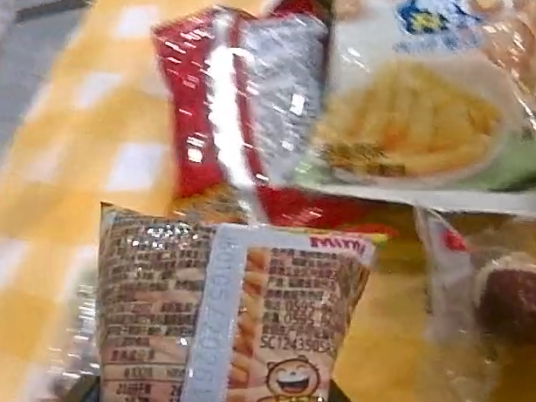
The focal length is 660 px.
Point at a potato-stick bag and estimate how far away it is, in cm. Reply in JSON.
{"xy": [220, 325], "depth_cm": 12.0}
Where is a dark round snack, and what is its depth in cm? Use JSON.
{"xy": [521, 302], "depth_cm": 17.4}
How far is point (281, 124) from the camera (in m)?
0.24
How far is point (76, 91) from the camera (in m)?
0.37
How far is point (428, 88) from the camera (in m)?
0.21
